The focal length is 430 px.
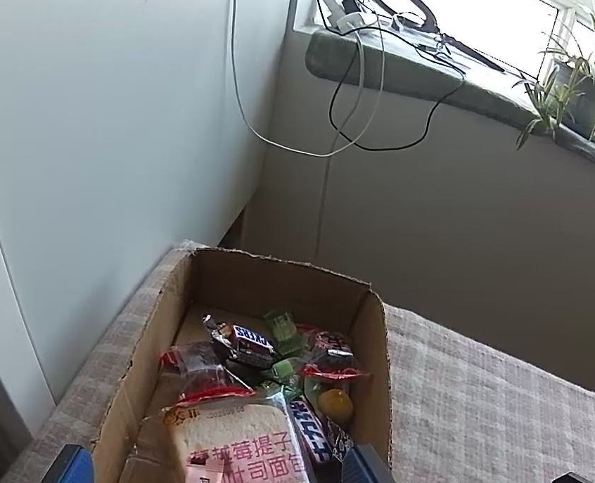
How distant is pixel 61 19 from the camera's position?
0.193 meters

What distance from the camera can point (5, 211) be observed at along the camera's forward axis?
0.644 feet

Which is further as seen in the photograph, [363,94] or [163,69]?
[363,94]

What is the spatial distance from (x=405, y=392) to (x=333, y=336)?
8.9 cm

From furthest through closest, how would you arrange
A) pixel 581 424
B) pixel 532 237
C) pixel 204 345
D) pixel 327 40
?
1. pixel 532 237
2. pixel 327 40
3. pixel 581 424
4. pixel 204 345

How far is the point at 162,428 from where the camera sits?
0.249 meters

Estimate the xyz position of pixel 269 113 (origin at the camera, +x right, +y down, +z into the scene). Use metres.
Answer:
(-0.042, -0.225, 0.735)

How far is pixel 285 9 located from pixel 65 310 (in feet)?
1.919

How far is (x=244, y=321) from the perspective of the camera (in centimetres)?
38.2

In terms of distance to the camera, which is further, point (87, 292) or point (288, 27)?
point (288, 27)

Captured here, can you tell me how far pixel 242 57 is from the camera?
0.515 m

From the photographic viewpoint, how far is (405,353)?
399 mm

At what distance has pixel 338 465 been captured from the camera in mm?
273

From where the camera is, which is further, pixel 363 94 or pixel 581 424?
pixel 363 94

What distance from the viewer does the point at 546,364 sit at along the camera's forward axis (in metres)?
0.875

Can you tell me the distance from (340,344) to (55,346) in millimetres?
221

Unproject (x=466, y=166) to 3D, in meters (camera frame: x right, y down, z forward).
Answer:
(0.300, -0.142, 0.721)

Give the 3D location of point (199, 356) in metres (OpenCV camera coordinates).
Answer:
(-0.068, 0.079, 0.286)

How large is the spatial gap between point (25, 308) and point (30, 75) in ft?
0.480

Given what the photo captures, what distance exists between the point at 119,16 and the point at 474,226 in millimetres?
695

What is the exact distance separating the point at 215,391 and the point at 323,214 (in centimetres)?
59.3

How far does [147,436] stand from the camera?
0.268 meters

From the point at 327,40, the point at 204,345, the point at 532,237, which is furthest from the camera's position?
the point at 532,237
